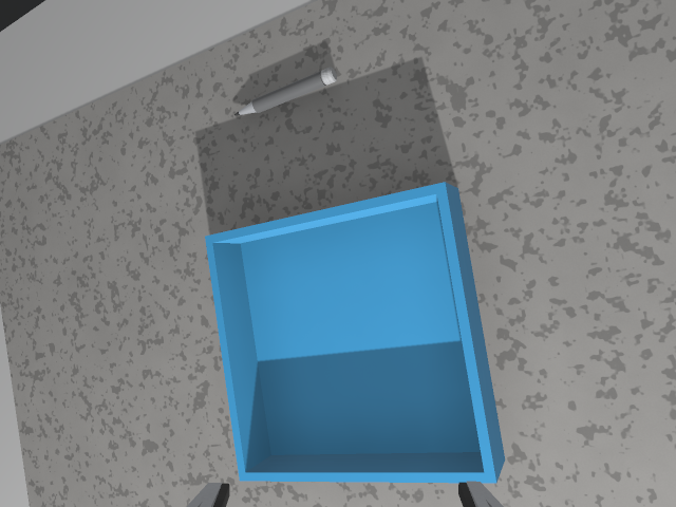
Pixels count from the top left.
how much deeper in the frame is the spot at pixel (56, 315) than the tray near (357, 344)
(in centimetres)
13.0 centimetres
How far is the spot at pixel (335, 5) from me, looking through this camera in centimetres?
38.3 centimetres
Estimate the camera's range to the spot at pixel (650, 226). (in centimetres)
30.4 centimetres
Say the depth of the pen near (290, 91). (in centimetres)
38.7 centimetres
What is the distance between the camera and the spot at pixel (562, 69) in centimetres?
32.2 centimetres
